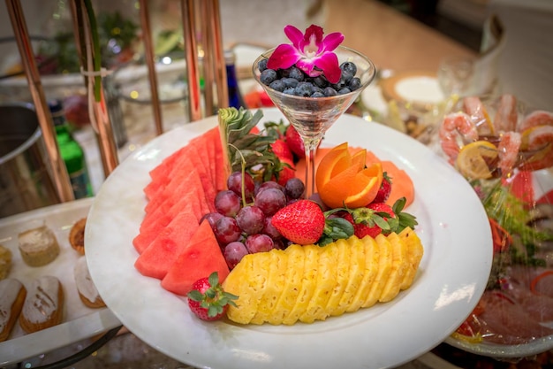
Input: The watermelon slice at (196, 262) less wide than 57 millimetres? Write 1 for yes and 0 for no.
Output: 0
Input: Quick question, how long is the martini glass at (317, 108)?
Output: 171 millimetres
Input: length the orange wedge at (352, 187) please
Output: 76 millimetres
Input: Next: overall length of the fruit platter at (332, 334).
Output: 425 millimetres
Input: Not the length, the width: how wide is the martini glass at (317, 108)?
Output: 107 millimetres
